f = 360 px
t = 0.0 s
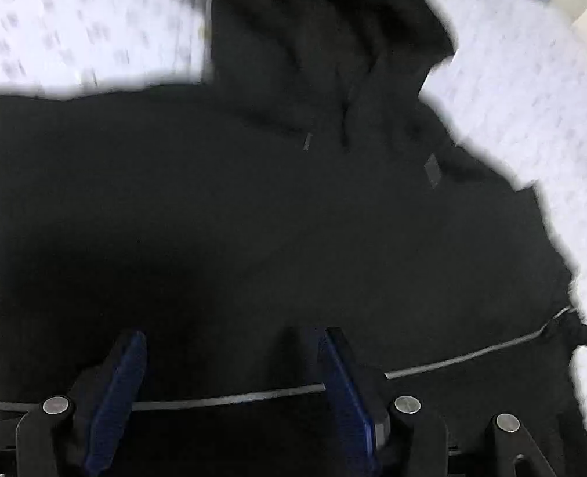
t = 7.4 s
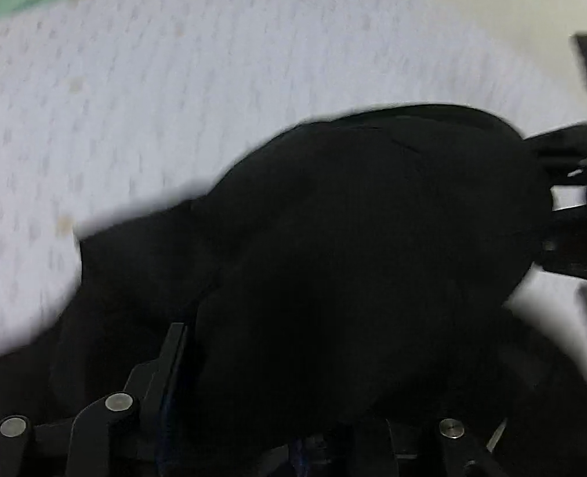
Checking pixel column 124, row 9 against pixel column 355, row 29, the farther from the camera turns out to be pixel column 355, row 29.
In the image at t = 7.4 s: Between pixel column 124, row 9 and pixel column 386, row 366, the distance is 0.600 metres.
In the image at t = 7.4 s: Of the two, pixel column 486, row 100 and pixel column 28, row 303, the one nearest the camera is pixel column 28, row 303.
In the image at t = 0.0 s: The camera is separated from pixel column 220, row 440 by 0.143 metres.
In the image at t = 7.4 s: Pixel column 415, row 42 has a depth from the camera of 0.605 metres.
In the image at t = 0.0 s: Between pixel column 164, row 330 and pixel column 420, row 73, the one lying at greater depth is pixel column 420, row 73.
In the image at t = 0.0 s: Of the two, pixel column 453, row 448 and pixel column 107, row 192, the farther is pixel column 107, row 192.
